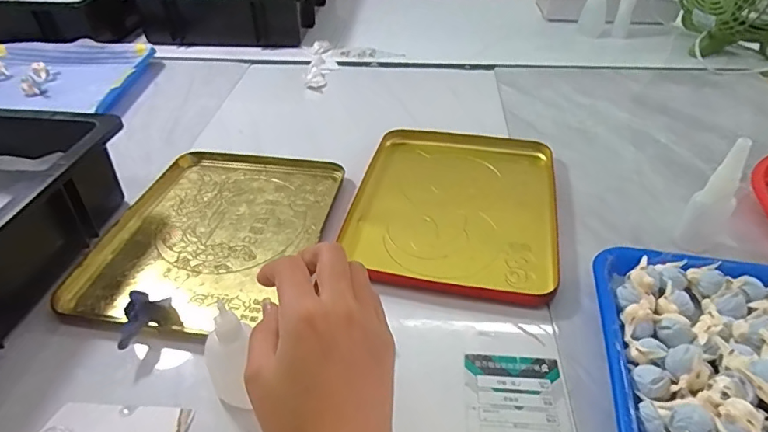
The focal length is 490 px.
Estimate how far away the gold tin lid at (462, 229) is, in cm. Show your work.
Opposite edges: (337, 236), (558, 234)
Real size ≈ 23.1 cm
Apparent size = √((558 − 337)² + (236 − 234)²) = 221 px
Depth = focal length × real size / apparent size = 490 × 23.1 / 221 = 51.2 cm
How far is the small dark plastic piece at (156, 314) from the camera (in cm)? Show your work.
Opposite edges: (123, 325), (182, 325)
Real size ≈ 4.8 cm
Apparent size = 182 − 123 = 59 px
Depth = focal length × real size / apparent size = 490 × 4.8 / 59 = 39.9 cm
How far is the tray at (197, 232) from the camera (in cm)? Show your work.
Opposite edges: (51, 306), (343, 169)
Real size ≈ 32.3 cm
Apparent size = √((343 − 51)² + (306 − 169)²) = 323 px
Depth = focal length × real size / apparent size = 490 × 32.3 / 323 = 49.0 cm
